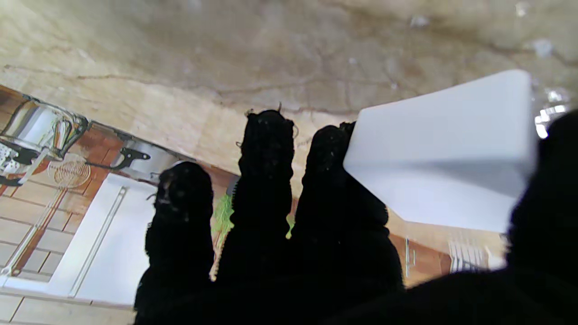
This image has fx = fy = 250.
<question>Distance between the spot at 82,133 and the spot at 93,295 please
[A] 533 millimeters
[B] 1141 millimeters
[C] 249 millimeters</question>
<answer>C</answer>
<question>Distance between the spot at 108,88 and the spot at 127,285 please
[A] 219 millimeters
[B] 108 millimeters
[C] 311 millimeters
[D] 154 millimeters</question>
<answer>C</answer>
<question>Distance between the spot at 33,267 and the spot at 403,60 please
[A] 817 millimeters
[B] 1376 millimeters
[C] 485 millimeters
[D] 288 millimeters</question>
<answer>C</answer>
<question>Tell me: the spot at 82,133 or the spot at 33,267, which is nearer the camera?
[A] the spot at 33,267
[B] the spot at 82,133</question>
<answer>A</answer>
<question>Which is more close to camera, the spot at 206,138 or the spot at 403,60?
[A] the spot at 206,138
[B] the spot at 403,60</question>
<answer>B</answer>
